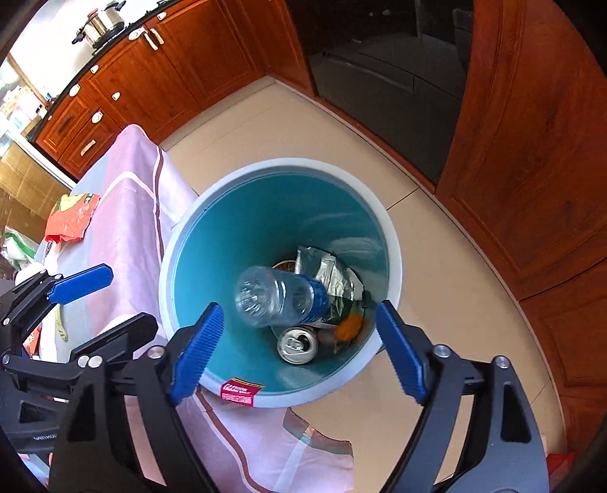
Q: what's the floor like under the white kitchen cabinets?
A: the cabinets are reddish brown, over beige tiles
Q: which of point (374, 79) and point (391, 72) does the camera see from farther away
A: point (374, 79)
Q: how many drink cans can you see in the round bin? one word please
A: one
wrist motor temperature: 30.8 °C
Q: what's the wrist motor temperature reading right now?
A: the wrist motor is at 30.8 °c.
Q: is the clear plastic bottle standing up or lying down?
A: lying on its side
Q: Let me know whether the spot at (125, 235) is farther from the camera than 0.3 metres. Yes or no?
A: No.
